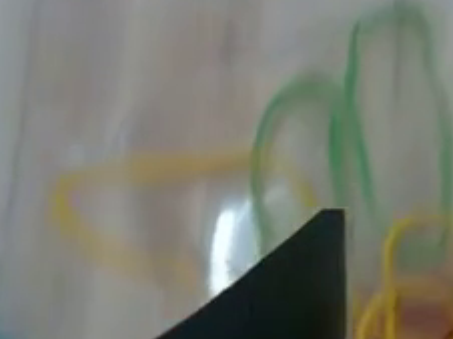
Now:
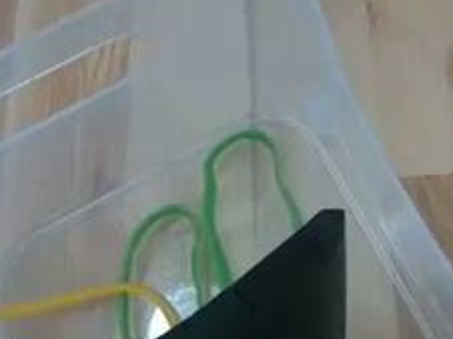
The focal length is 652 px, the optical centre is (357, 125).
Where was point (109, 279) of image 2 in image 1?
[242, 144]
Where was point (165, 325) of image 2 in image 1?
[296, 199]
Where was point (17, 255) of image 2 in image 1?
[145, 110]
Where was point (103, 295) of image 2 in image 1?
[232, 163]
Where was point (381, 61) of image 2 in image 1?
out of view
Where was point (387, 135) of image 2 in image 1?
out of view
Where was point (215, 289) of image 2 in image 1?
[350, 169]
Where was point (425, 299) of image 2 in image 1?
out of view
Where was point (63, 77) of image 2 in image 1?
out of view
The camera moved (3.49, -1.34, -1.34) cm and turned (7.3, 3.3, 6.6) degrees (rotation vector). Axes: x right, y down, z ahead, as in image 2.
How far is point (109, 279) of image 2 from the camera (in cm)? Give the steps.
Same point in image 1: (242, 144)
Lens distortion: small
Without the rotation = (242, 144) rotated by (-7.3, -3.3, -6.6) degrees = (209, 244)
Disparity in x = 209 - 109 = 100 px
Pixels from centre = 209 - 357 = -148 px
Depth = (focal length · move right - pixels from centre · move ahead) / disparity = (652 · 3.49 - (-148) · (-1.34)) / 100 = (2275.48 - 198.32) / 100 = 2077.16 / 100 = 20.8 cm
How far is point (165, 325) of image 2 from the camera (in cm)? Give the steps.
Same point in image 1: (296, 199)
Lens distortion: small
Without the rotation = (296, 199) rotated by (-7.3, -3.3, -6.6) degrees = (270, 295)
Disparity in x = 270 - 165 = 105 px
Pixels from centre = 270 - 357 = -87 px
Depth = (focal length · move right - pixels from centre · move ahead) / disparity = (652 · 3.49 - (-87) · (-1.34)) / 105 = (2275.48 - 116.58) / 105 = 2158.9 / 105 = 20.6 cm
